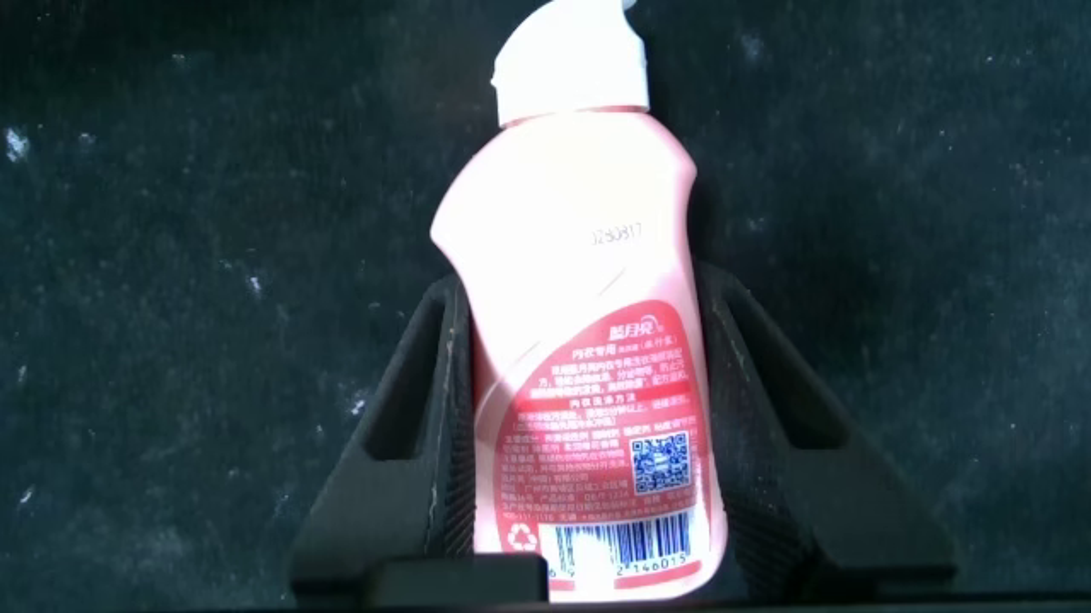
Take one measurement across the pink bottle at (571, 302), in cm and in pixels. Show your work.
Real size ~ 4.1 cm
Endpoints: (473, 311), (693, 291)
Size in pixels = sqrt((693 - 473)**2 + (311 - 291)**2) = 221 px
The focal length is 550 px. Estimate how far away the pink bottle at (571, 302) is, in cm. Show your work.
Depth = focal length * real size / size in pixels = 550 * 4.1 / 221 = 10.2 cm
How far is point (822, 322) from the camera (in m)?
0.128
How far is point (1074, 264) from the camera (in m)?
0.129
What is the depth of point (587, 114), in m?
0.096
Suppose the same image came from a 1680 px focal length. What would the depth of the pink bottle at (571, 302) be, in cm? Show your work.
Depth = focal length * real size / size in pixels = 1680 * 4.1 / 221 = 31.2 cm
